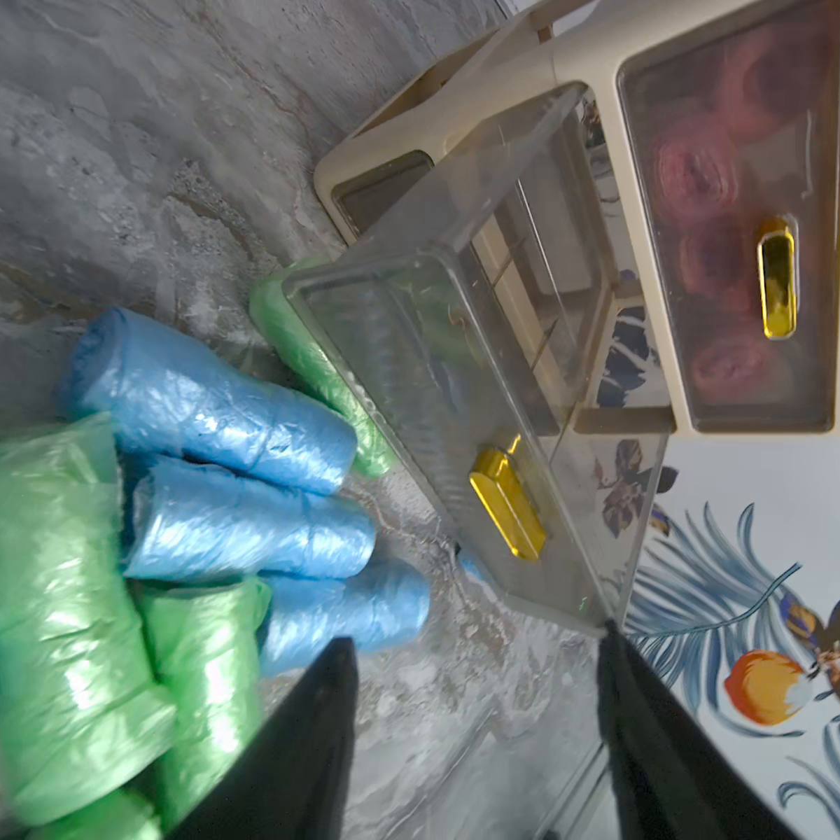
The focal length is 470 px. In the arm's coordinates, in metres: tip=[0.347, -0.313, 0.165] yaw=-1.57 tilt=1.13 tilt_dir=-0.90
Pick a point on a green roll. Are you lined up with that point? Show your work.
Green roll: pixel (23, 491)
Where the gripper would land if it went straight down: (169, 582)
Gap right in the picture ≈ -0.041 m
Gap up in the picture ≈ 0.031 m
Picture right, in the arm's axes = (cos(yaw), sin(yaw)) = (cos(-1.57), sin(-1.57)) = (0.001, -1.000)
Picture up, in the arm's axes = (-sin(yaw), cos(yaw)) = (1.000, 0.001)
Move = gap right × picture right + gap up × picture up = -0.041 × (0.001, -1.000) + 0.031 × (1.000, 0.001) = (0.031, 0.041) m
Goal = tip + move = (0.347, -0.313) + (0.031, 0.041) = (0.378, -0.272) m
Distance to move = √(0.031² + 0.041²) = 0.051 m
Lined up (within 0.02 m)? 0.051 ≥ 0.02, so no
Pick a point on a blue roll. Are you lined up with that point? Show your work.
Blue roll: pixel (186, 407)
Where the gripper would land if it went straight down: (169, 582)
Gap right in the picture ≈ -0.003 m
Gap up in the picture ≈ 0.056 m
Picture right, in the arm's axes = (cos(yaw), sin(yaw)) = (cos(-1.57), sin(-1.57)) = (0.001, -1.000)
Picture up, in the arm's axes = (-sin(yaw), cos(yaw)) = (1.000, 0.001)
Move = gap right × picture right + gap up × picture up = -0.003 × (0.001, -1.000) + 0.056 × (1.000, 0.001) = (0.056, 0.003) m
Goal = tip + move = (0.347, -0.313) + (0.056, 0.003) = (0.403, -0.310) m
Distance to move = √(0.056² + 0.003²) = 0.056 m
Lined up (within 0.02 m)? 0.056 ≥ 0.02, so no
